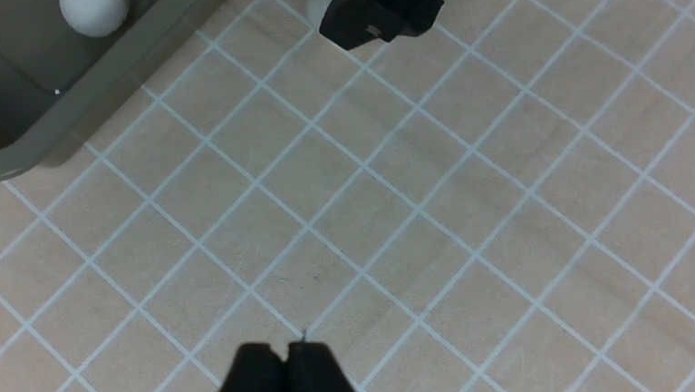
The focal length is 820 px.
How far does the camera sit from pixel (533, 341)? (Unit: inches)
around 17.2 in

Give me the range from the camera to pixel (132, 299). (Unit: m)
around 0.437 m

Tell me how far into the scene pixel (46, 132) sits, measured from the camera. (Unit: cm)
around 37.0 cm

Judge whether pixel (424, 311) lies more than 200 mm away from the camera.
yes

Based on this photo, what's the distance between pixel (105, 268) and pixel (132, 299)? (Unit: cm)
around 2.4 cm

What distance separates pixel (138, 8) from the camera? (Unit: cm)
around 48.9 cm

